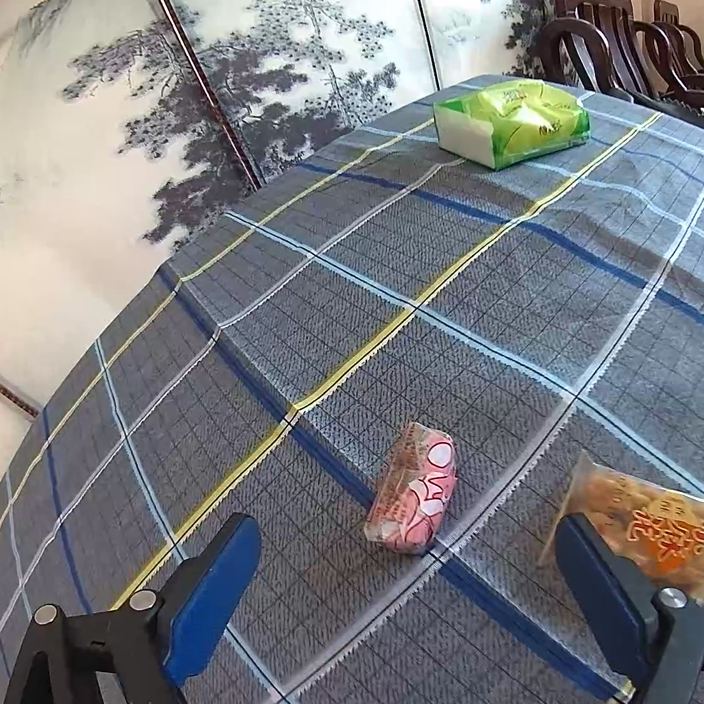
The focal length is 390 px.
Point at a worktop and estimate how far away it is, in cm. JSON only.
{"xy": [539, 294], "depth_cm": 22.5}
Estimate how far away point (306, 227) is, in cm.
31.2
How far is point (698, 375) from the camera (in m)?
0.18
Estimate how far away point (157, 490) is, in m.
0.21
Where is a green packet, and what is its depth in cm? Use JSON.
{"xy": [514, 122], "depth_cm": 26.6}
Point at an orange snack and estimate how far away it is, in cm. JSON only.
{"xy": [660, 530], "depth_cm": 13.2}
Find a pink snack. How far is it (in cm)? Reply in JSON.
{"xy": [415, 514], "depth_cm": 14.7}
